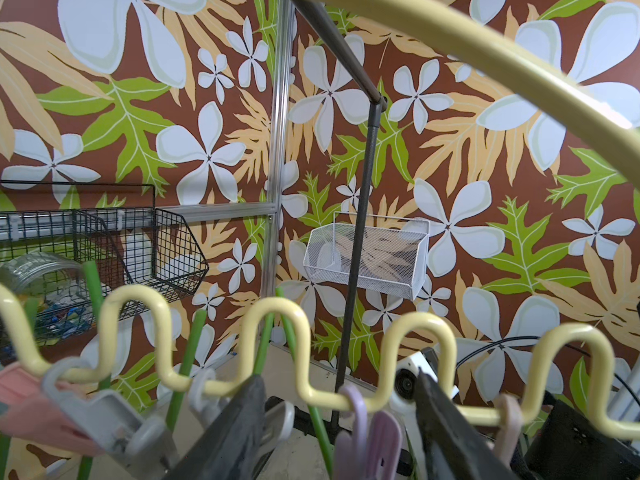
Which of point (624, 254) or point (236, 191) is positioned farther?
point (236, 191)

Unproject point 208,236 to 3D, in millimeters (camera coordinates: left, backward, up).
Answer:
(264, -683, 8)

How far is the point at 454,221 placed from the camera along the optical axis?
59.8 centimetres

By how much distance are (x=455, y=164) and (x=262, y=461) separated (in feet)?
2.155

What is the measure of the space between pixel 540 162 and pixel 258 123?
2.176 feet

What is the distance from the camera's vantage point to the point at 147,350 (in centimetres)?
60.9

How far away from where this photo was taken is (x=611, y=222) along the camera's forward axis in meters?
0.459

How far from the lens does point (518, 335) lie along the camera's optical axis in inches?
22.28

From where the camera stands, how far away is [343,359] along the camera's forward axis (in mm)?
516

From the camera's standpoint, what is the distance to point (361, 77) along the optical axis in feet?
1.153

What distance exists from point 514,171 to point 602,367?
559mm

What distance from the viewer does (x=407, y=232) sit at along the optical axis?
65.7 cm

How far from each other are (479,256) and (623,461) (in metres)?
0.467

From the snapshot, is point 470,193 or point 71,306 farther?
point 470,193

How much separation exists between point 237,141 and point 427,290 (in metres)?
0.583

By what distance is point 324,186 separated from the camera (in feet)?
2.511

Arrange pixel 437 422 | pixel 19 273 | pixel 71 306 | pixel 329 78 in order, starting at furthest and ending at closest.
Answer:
pixel 329 78 → pixel 71 306 → pixel 19 273 → pixel 437 422

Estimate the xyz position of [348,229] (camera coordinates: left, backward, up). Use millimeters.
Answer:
(-80, -746, 27)

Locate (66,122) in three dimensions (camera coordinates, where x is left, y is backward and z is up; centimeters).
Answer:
(36.2, -42.4, 15.9)

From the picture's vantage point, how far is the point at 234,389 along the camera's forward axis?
0.111 metres

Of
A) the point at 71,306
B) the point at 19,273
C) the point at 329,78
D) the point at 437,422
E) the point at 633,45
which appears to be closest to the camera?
the point at 437,422

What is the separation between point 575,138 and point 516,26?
231mm

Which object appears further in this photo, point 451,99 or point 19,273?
point 451,99
